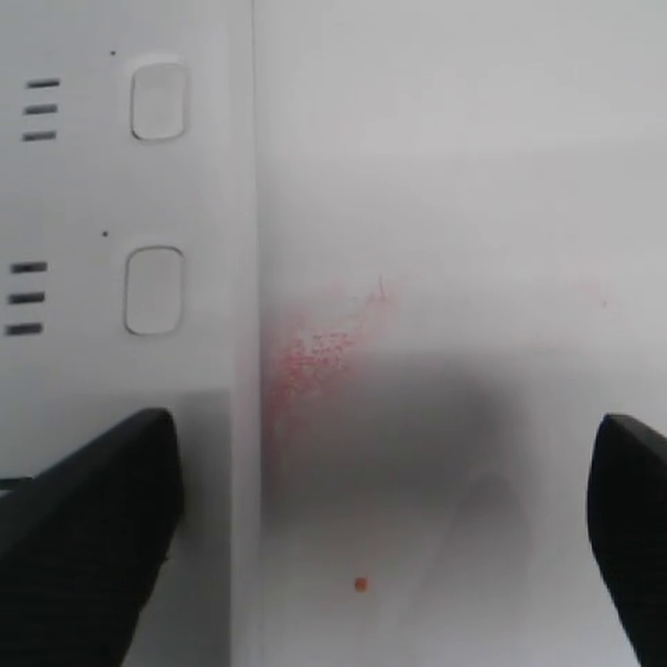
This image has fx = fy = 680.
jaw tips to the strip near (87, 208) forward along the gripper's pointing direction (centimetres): 4
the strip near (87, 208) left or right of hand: left
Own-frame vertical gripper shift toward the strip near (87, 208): up
